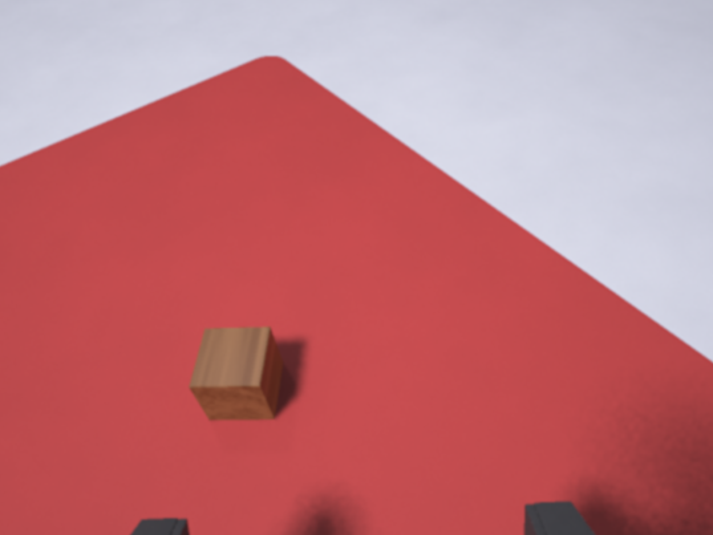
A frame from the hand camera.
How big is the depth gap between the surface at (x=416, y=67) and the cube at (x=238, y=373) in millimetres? 173 mm
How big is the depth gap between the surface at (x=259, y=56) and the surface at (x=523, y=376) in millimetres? 188 mm
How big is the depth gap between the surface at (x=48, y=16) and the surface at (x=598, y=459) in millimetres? 291 mm
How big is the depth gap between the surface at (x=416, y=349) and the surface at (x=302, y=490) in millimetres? 33 mm
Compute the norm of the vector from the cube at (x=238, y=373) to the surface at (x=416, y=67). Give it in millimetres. 252 mm
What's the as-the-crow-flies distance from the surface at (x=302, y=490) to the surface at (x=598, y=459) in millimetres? 100 mm
